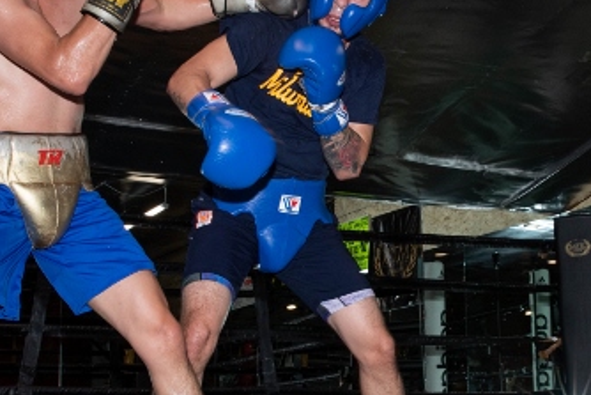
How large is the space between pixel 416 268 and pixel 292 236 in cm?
492

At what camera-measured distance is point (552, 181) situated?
686 cm

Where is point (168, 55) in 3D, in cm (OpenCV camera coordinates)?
(-56, -63, 507)

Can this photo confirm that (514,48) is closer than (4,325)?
No

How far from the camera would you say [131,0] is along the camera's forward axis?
215 cm

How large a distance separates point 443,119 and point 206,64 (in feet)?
10.8

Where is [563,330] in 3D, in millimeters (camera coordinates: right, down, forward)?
(1142, 565, 5026)

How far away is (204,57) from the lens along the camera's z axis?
2.82 metres

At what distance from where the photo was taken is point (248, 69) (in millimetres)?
2933

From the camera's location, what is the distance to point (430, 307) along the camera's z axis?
7716 mm

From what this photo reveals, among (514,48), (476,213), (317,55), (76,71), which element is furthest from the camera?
(476,213)

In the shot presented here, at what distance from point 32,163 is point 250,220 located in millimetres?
739

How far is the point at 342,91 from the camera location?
289 cm

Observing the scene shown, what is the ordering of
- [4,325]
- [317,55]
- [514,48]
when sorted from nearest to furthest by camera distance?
[317,55]
[4,325]
[514,48]

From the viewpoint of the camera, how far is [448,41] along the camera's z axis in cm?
528

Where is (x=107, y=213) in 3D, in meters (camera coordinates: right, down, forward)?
(-0.40, 0.03, 2.40)

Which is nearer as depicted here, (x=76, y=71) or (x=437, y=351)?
(x=76, y=71)

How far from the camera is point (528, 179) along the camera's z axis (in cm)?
682

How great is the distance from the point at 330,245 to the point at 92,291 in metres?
0.81

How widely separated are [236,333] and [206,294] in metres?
2.18

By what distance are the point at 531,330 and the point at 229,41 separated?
4.76m

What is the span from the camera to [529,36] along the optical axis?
17.5 feet
